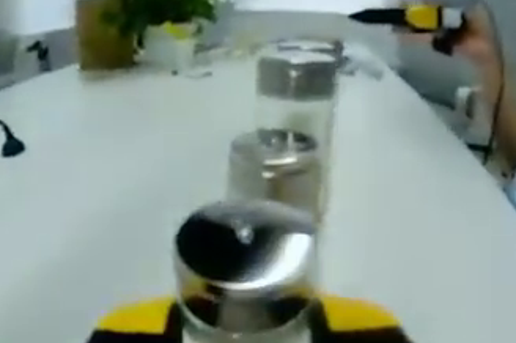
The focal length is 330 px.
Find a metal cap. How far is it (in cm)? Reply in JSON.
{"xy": [244, 252], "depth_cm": 8.7}
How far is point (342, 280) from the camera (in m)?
0.188
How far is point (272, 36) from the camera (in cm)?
237.4
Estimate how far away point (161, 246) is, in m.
0.222
